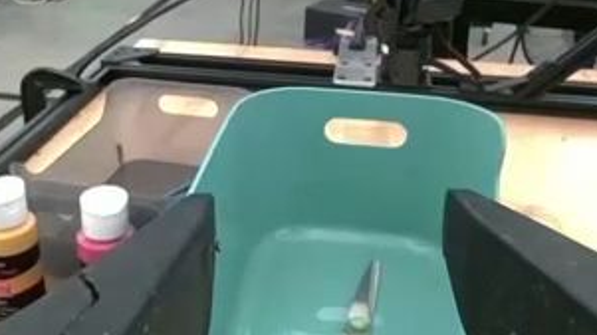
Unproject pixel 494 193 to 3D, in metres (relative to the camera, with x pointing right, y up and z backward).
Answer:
(0.123, -0.015, -0.417)

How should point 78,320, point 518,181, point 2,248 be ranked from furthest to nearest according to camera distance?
point 518,181, point 2,248, point 78,320

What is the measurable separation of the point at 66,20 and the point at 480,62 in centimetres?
336.7

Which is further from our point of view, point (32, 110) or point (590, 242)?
point (32, 110)

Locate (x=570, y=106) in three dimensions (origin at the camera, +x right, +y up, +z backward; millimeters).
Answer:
(311, 72, -749)

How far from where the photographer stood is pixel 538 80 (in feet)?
2.46

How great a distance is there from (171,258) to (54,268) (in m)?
0.37

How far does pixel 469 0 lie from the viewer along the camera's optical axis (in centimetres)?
102.9

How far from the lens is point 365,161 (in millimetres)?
491

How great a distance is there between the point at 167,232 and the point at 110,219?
289 mm

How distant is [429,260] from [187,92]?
350 millimetres

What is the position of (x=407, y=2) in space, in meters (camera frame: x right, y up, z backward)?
(0.121, 0.185, -0.711)

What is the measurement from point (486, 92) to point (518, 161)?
13.7cm

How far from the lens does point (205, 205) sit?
0.10m

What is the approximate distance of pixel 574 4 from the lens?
983mm

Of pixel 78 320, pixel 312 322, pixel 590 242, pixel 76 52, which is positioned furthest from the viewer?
pixel 76 52

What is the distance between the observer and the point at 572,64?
73.4 centimetres

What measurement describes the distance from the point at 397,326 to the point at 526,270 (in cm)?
37.0

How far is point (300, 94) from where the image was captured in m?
0.47

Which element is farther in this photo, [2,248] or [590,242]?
[590,242]

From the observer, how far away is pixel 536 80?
75.1 cm

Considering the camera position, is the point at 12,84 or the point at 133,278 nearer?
the point at 133,278

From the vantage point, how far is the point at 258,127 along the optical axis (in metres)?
0.47
